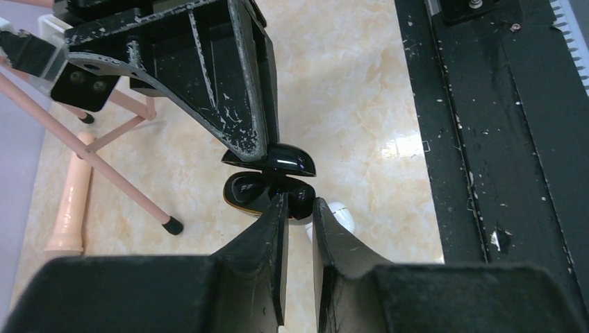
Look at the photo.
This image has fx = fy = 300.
- shallower of the point at (512, 261) and the point at (40, 166): The point at (512, 261)
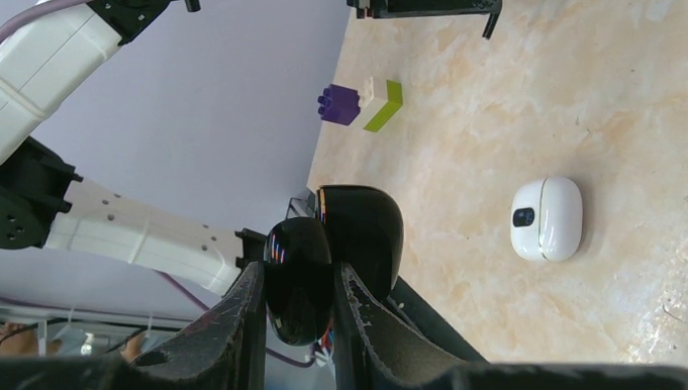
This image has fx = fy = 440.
- shallower of the point at (380, 122) and the point at (645, 283): The point at (645, 283)
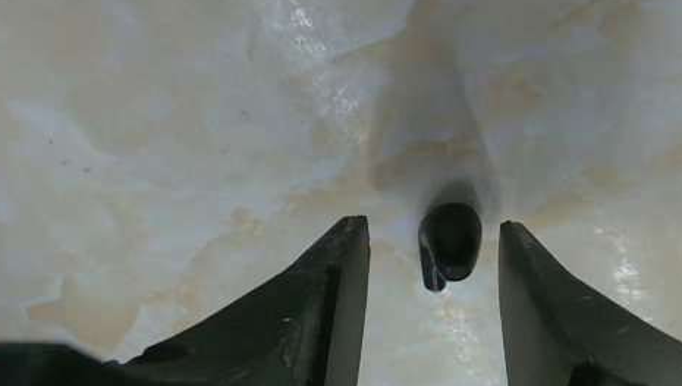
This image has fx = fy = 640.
- shallower of the point at (662, 131) and the point at (371, 173): The point at (662, 131)
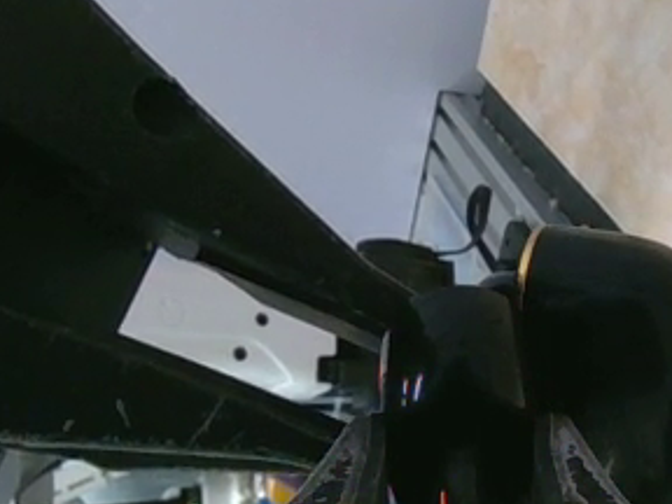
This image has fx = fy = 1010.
- shallower of the point at (353, 313) and the point at (572, 267): The point at (572, 267)
